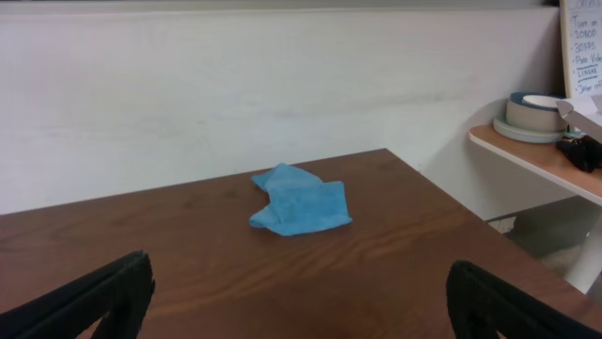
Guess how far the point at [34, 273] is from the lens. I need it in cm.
48.8 cm.
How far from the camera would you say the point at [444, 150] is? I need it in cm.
99.9 cm.
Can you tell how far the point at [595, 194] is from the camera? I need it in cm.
67.1 cm.
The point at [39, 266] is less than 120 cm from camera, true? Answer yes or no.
Yes.
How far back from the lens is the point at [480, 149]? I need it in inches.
41.4 in.
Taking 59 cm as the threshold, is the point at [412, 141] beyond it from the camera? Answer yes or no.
Yes.
